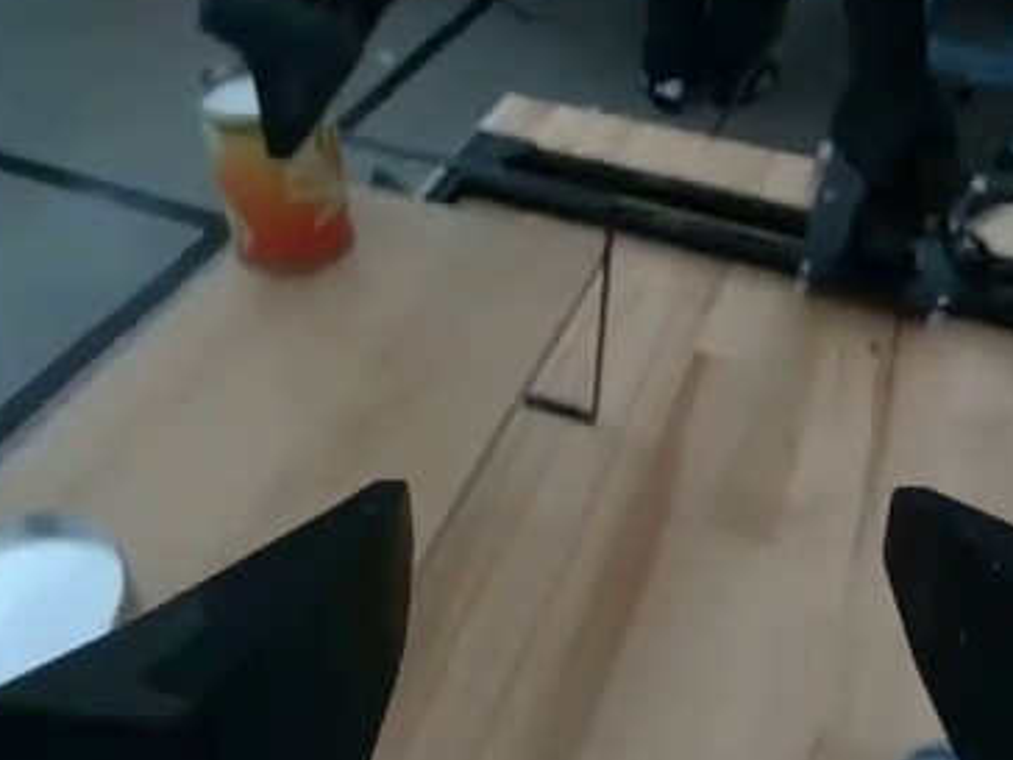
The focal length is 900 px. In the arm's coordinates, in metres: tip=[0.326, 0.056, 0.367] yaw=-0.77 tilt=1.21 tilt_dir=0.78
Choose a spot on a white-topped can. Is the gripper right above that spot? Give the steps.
White-topped can: pixel (9, 594)
Where the gripper would land: below the image
Offset right in the image: about -0.164 m
Offset up in the image: about 0.077 m
Image right, in the arm's axes = (cos(yaw), sin(yaw)) = (cos(-0.77), sin(-0.77)) = (0.718, -0.696)
Image up, in the arm's axes = (-sin(yaw), cos(yaw)) = (0.696, 0.718)
Move = offset right * image right + offset up * image up = -0.164 * (0.718, -0.696) + 0.077 * (0.696, 0.718) = (-0.064, 0.169) m
Goal = tip + move = (0.326, 0.056) + (-0.064, 0.169) = (0.262, 0.225) m
Length of the move = sqrt((-0.064)^2 + 0.169^2) = 0.181 m
Lined up (within 0.02 m)? 0.181 >= 0.02, so no
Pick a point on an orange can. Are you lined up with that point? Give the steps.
Orange can: pixel (282, 190)
Where the gripper would land: below the image
Offset right in the image: about -0.163 m
Offset up in the image: about 0.349 m
Image right, in the arm's axes = (cos(yaw), sin(yaw)) = (cos(-0.77), sin(-0.77)) = (0.718, -0.696)
Image up, in the arm's axes = (-sin(yaw), cos(yaw)) = (0.696, 0.718)
Move = offset right * image right + offset up * image up = -0.163 * (0.718, -0.696) + 0.349 * (0.696, 0.718) = (0.126, 0.364) m
Goal = tip + move = (0.326, 0.056) + (0.126, 0.364) = (0.452, 0.420) m
Length of the move = sqrt(0.126^2 + 0.364^2) = 0.385 m
Lined up (within 0.02 m)? 0.385 >= 0.02, so no
